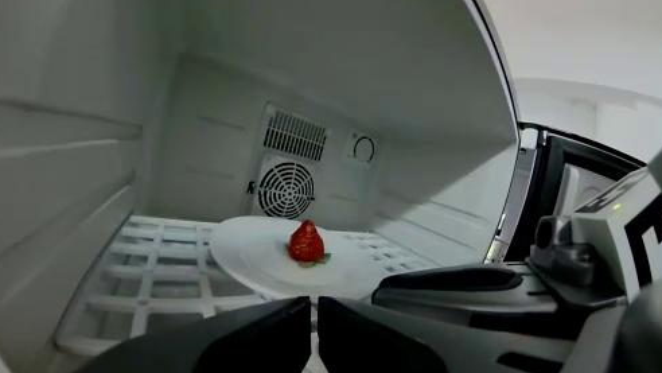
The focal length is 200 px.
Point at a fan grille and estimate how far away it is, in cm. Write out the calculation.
Location: (285, 189)
Opposite edges: (257, 189), (314, 189)
Apparent span = 314 - 257 = 57 px
Real span: about 7.9 cm
Distance = focal length * real span / apparent span = 200 * 7.9 / 57 = 27.7 cm
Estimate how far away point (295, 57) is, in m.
0.164
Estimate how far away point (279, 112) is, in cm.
23.8
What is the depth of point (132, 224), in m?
0.148
